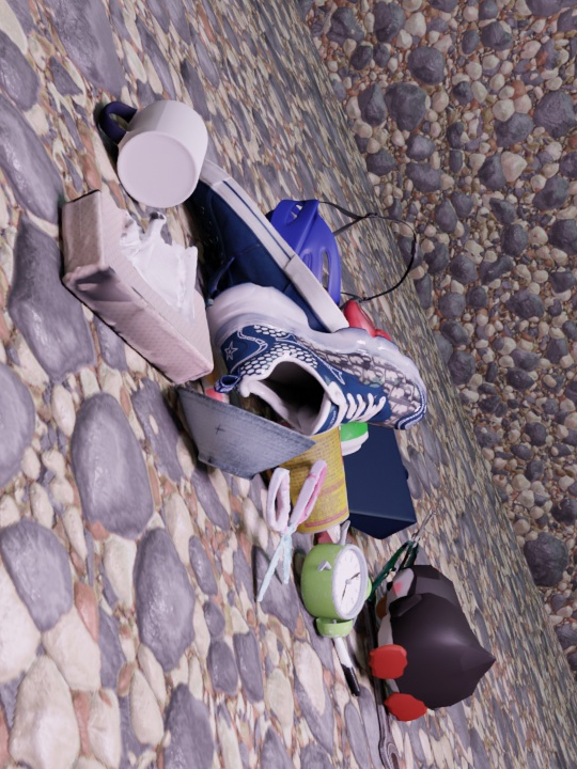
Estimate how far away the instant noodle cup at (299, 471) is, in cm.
106.8
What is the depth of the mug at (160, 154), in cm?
98.5
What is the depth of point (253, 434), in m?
0.870
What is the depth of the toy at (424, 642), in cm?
120.1
